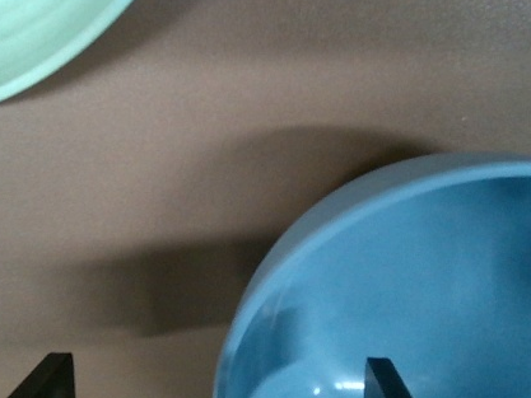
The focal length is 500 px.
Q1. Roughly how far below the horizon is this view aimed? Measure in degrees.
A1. 68

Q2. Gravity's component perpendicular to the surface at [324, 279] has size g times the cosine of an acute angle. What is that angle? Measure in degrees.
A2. 6

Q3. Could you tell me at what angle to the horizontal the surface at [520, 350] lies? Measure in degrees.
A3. 42

